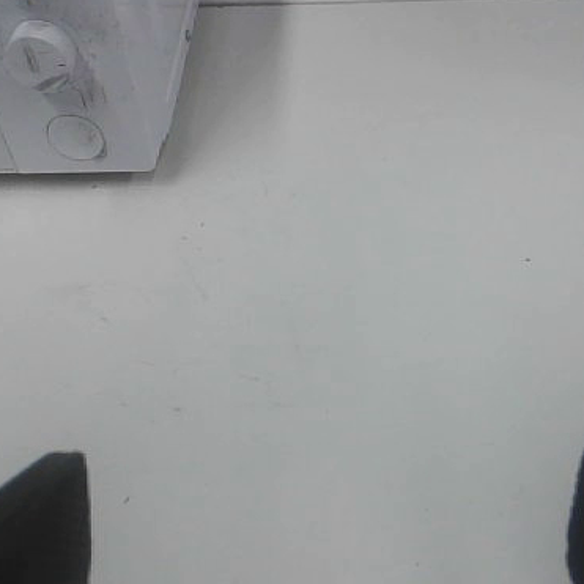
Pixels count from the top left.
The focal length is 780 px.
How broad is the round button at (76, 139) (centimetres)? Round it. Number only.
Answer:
3
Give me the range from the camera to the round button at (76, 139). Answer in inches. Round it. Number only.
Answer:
20
